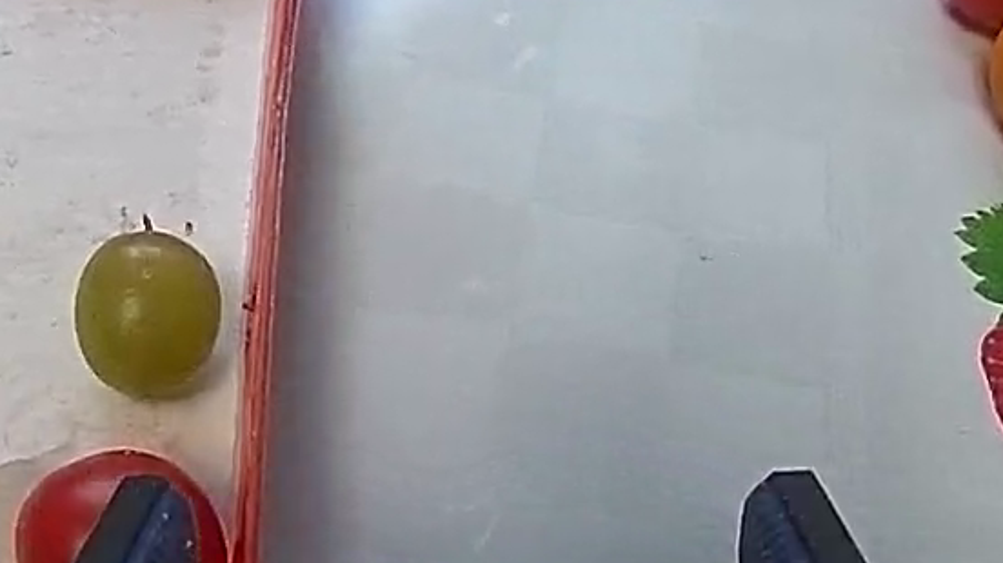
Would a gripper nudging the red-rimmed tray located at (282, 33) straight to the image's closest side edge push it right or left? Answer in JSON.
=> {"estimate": "left"}
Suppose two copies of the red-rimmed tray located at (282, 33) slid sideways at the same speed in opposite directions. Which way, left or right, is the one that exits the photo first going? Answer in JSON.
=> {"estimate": "left"}
